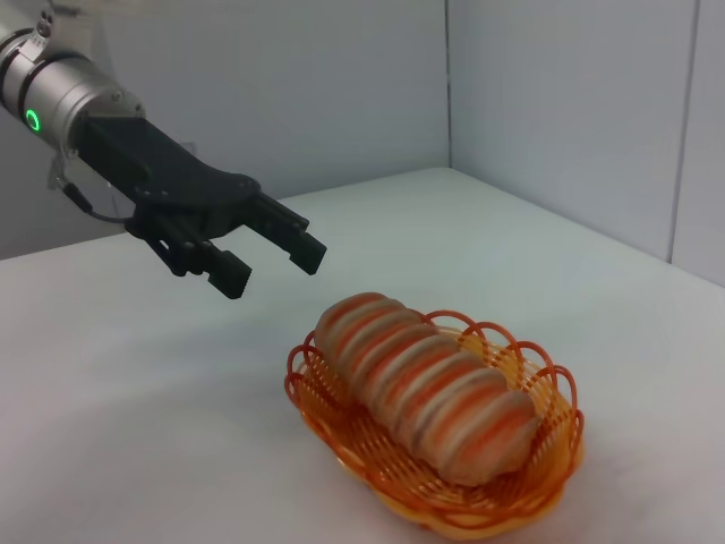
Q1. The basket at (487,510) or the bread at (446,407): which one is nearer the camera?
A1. The basket.

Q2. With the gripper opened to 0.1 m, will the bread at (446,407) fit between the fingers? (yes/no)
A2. Yes.

